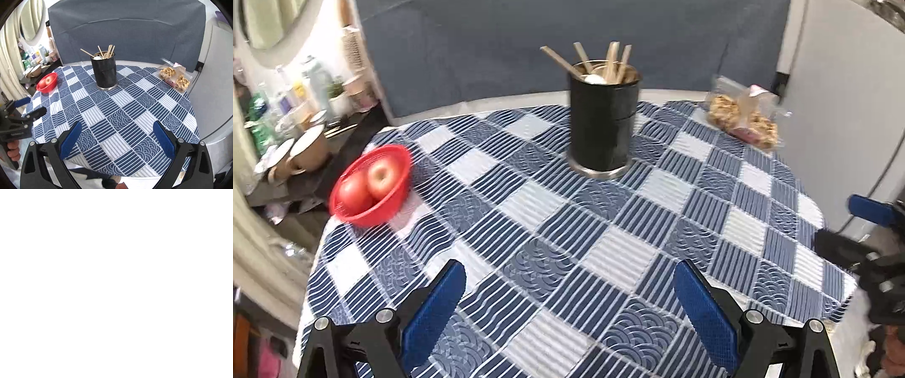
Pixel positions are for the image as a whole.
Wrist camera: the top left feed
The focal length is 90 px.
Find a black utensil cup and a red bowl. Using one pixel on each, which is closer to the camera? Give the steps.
Black utensil cup: pixel (105, 71), depth ≈ 35.5 cm
Red bowl: pixel (47, 83), depth ≈ 42.8 cm
Comparison: 35.5 < 42.8
Closer: black utensil cup
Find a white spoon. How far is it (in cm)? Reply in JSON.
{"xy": [97, 58], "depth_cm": 34.3}
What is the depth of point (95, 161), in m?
0.224
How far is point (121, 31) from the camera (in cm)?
44.7
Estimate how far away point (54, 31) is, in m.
0.463
